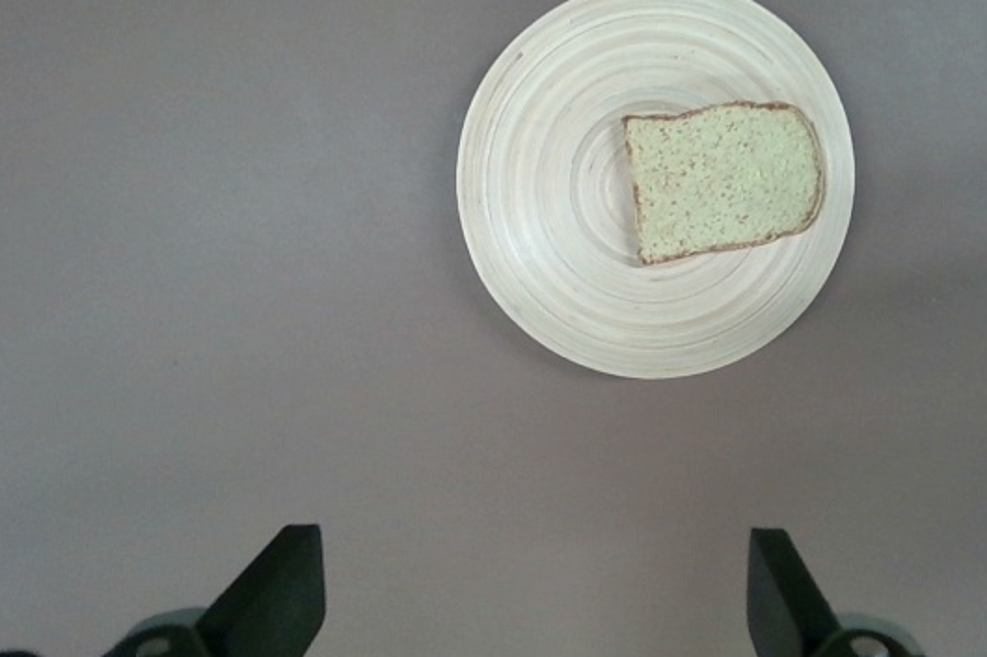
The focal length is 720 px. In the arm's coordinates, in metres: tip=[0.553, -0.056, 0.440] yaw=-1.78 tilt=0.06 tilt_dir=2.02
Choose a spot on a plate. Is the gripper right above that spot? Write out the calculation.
Plate: at (537, 198)
Where the gripper would land: (592, 311)
Offset right in the picture: about -0.042 m
Offset up in the picture: about 0.091 m
Picture right, in the arm's axes = (cos(yaw), sin(yaw)) = (cos(-1.78), sin(-1.78)) = (-0.208, -0.978)
Picture up, in the arm's axes = (-sin(yaw), cos(yaw)) = (0.978, -0.208)
Move = offset right * picture right + offset up * picture up = -0.042 * (-0.208, -0.978) + 0.091 * (0.978, -0.208) = (0.098, 0.022) m
Target = tip + move = (0.553, -0.056) + (0.098, 0.022) = (0.651, -0.034) m
Distance to move = sqrt(0.098^2 + 0.022^2) = 0.100 m
Lined up (within 0.02 m)? 0.100 >= 0.02, so no
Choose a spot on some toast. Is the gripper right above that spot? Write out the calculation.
Toast: at (727, 183)
Where the gripper would land: (592, 311)
Offset right in the picture: about 0.106 m
Offset up in the picture: about 0.099 m
Picture right, in the arm's axes = (cos(yaw), sin(yaw)) = (cos(-1.78), sin(-1.78)) = (-0.208, -0.978)
Picture up, in the arm's axes = (-sin(yaw), cos(yaw)) = (0.978, -0.208)
Move = offset right * picture right + offset up * picture up = 0.106 * (-0.208, -0.978) + 0.099 * (0.978, -0.208) = (0.075, -0.124) m
Target = tip + move = (0.553, -0.056) + (0.075, -0.124) = (0.628, -0.180) m
Distance to move = sqrt(0.075^2 + (-0.124)^2) = 0.145 m
Lined up (within 0.02 m)? 0.145 >= 0.02, so no
